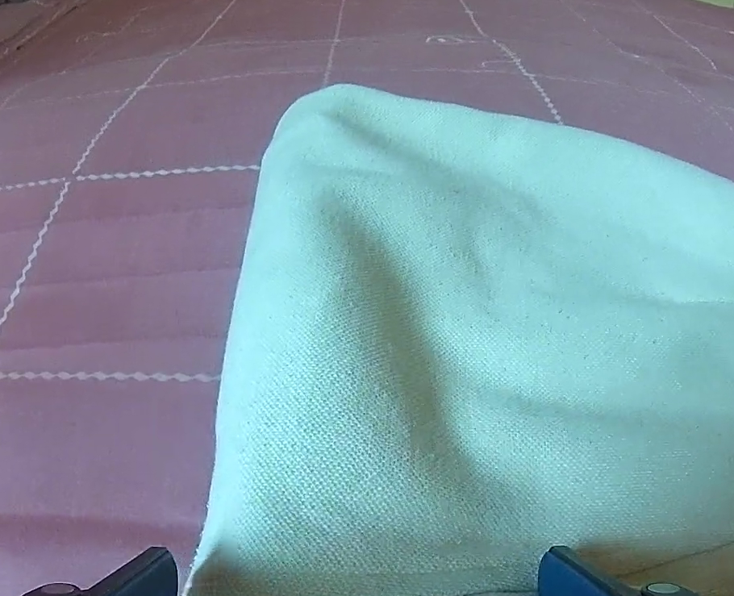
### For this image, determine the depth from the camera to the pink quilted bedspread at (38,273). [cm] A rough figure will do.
30 cm

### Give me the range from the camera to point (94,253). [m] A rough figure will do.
0.31 m

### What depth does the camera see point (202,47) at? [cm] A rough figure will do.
59 cm

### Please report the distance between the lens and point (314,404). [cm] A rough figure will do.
18 cm

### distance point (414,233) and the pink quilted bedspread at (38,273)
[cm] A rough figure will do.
21 cm

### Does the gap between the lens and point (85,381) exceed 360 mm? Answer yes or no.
no

